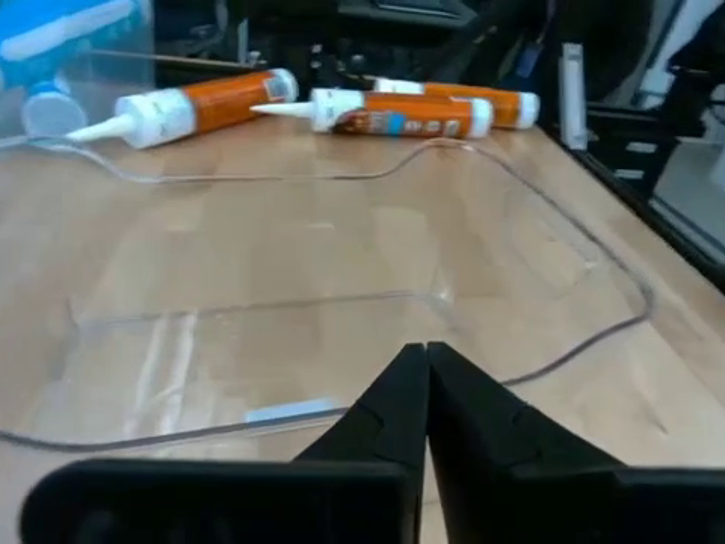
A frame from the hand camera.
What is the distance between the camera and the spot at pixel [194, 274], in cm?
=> 34.2 centimeters
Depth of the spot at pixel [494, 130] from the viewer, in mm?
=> 706 millimeters
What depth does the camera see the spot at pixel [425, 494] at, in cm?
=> 22.6 centimeters
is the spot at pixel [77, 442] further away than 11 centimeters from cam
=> yep
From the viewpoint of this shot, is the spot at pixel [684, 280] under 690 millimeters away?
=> yep
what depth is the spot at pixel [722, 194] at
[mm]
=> 2471 millimeters
